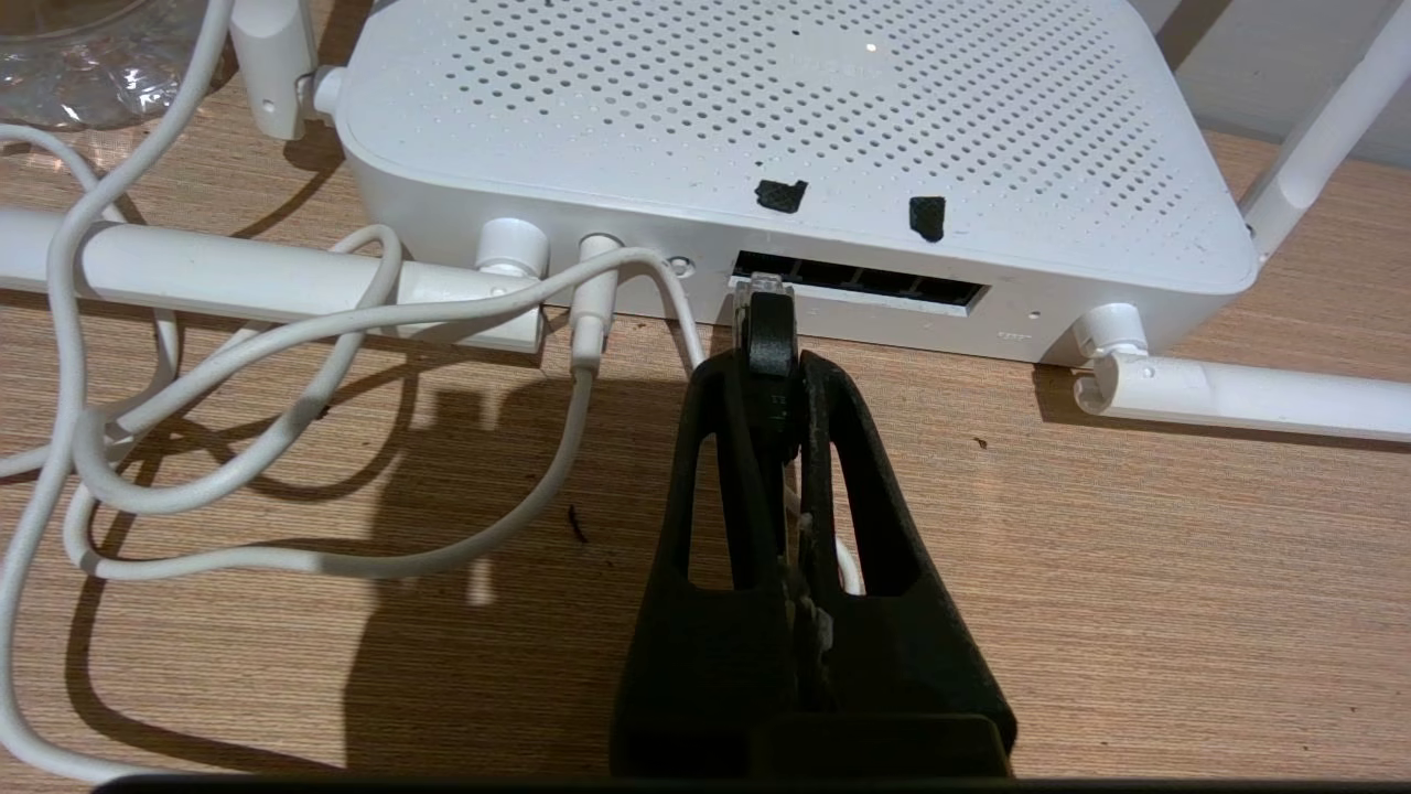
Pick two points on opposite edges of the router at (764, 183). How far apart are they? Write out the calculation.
Real size ~ 20.2 cm
Edges: (358, 183), (1224, 183)
Size in pixels = 1224 - 358 = 866 px
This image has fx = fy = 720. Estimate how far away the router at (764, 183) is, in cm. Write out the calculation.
Depth = focal length * real size / size in pixels = 720 * 20.2 / 866 = 16.8 cm
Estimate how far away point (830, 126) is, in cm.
16.2
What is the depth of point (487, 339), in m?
0.14
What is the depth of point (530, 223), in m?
0.15
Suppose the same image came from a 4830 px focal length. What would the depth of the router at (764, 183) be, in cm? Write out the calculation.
Depth = focal length * real size / size in pixels = 4830 * 20.2 / 866 = 112.7 cm
